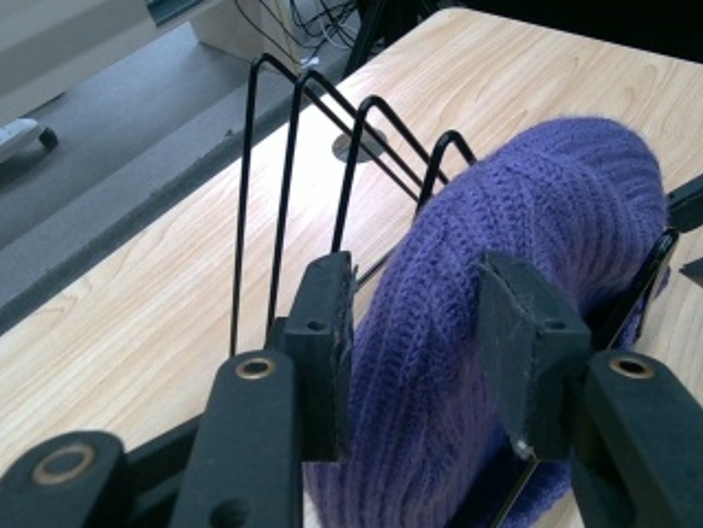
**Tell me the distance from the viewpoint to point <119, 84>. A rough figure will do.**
About 173 cm from the camera.

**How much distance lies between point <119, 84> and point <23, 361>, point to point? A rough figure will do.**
Around 167 cm.

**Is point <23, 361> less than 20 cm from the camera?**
no

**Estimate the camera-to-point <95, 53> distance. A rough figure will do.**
About 114 cm.

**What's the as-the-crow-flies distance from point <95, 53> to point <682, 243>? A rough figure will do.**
Straight line: 127 cm.

